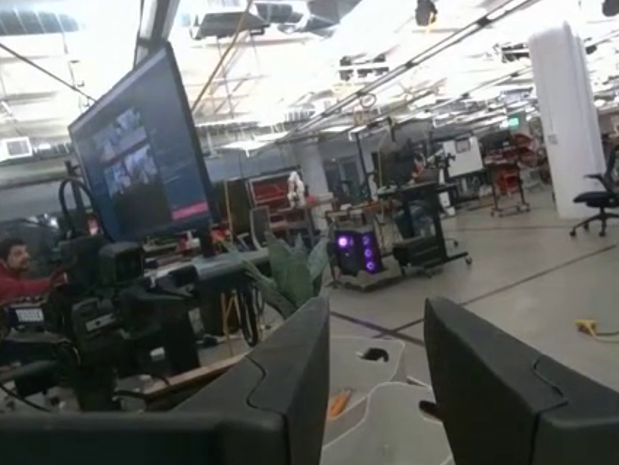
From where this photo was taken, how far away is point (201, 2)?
4073 mm, roughly.

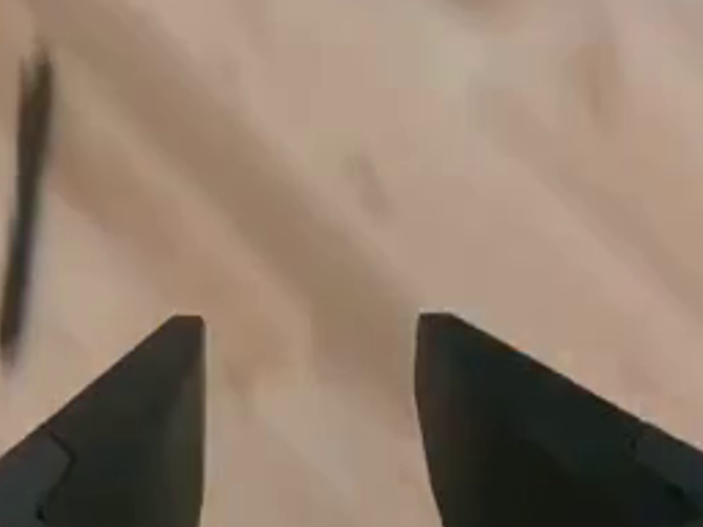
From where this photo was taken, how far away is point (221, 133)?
373 mm, roughly.

